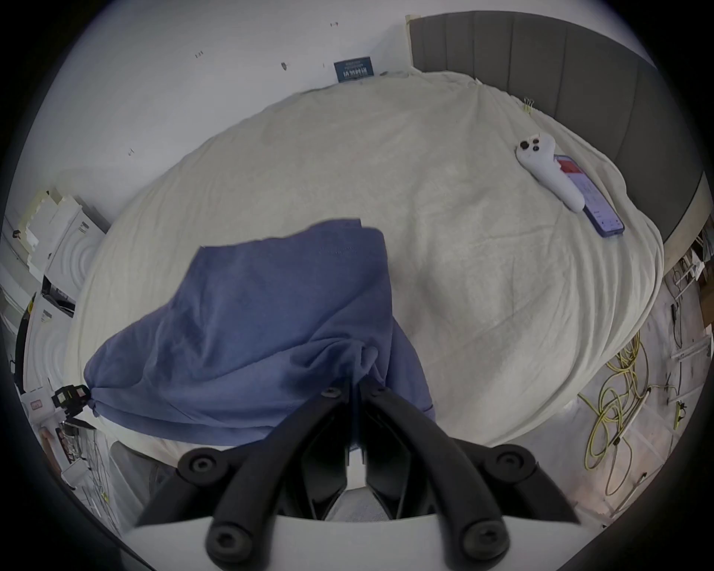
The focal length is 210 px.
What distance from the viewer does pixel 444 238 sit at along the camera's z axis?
0.564ft

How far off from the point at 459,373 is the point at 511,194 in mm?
199

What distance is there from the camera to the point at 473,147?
223 millimetres

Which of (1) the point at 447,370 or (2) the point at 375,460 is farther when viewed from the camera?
(1) the point at 447,370

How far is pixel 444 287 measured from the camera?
15.4 cm

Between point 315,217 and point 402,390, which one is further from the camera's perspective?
point 315,217

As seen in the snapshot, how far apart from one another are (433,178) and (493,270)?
125 millimetres

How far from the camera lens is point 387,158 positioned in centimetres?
23.9

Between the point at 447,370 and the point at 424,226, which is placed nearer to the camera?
the point at 447,370

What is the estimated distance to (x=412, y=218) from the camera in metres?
0.188

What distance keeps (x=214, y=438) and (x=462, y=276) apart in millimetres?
255

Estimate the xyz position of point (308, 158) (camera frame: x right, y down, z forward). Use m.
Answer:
(-0.073, -0.189, 0.273)

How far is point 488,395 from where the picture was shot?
0.117 m

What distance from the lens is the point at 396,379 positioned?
0.396 ft

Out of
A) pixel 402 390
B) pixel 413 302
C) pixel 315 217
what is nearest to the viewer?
pixel 402 390

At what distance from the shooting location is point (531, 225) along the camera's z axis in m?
0.160

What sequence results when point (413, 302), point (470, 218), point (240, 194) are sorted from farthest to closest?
point (240, 194) > point (470, 218) > point (413, 302)

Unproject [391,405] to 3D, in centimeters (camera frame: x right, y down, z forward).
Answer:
(1.3, 4.6, 7.3)

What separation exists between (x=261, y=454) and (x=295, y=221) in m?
0.213

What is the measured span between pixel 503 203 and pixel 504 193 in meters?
0.018

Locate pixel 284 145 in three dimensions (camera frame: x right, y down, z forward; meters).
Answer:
(-0.135, -0.261, 0.321)

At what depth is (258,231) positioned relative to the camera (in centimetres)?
22.3

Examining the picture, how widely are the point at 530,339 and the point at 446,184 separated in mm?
173
